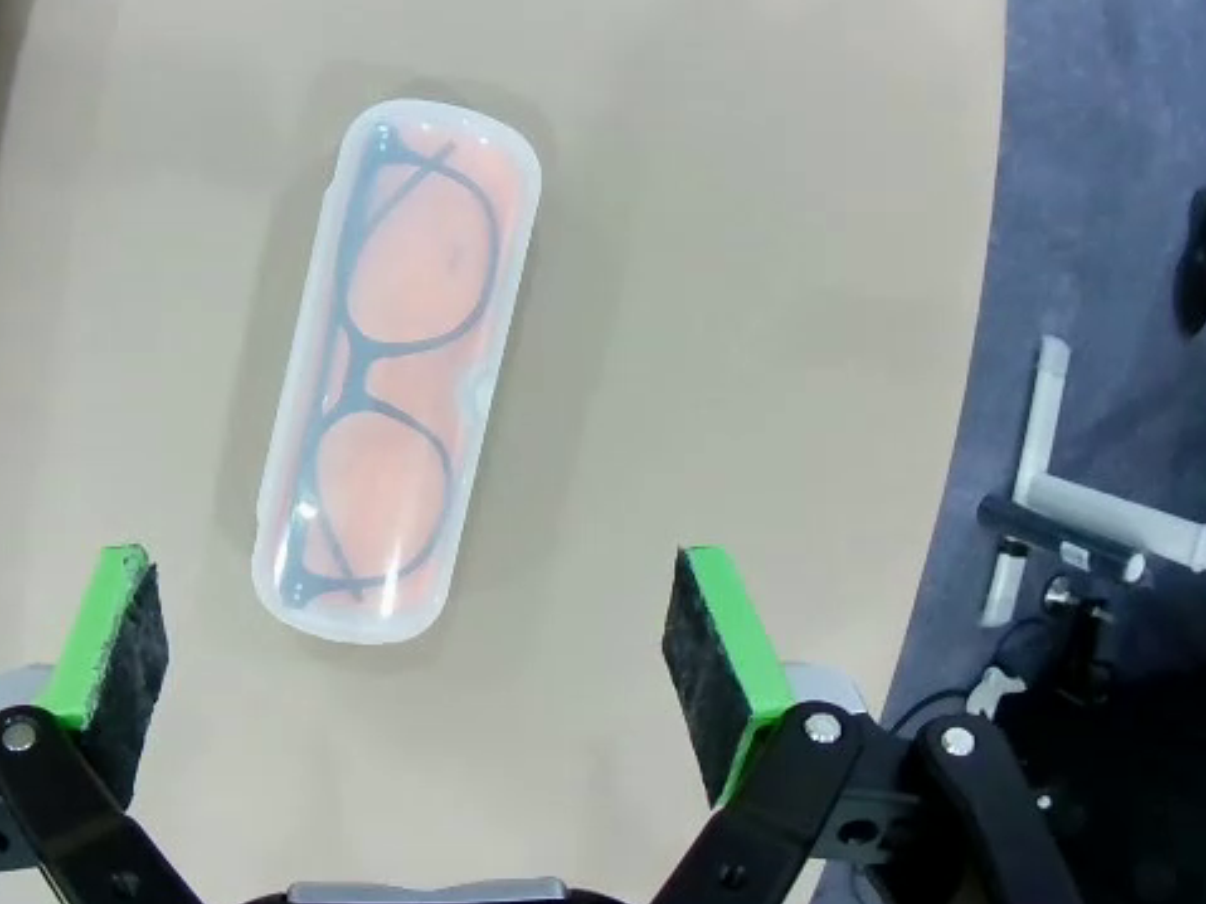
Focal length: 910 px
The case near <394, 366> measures 6.4 centimetres across.
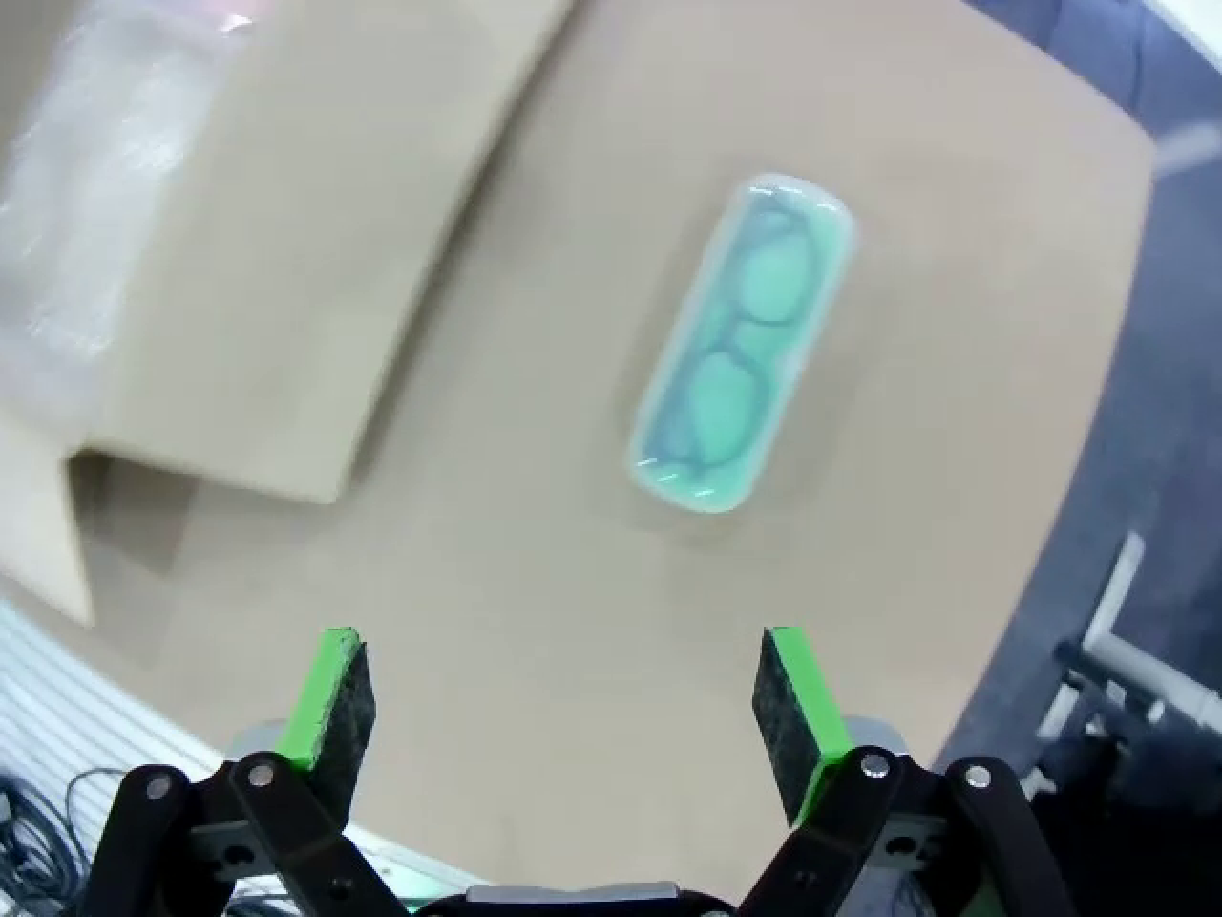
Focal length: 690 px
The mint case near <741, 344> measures 6.5 centimetres across.
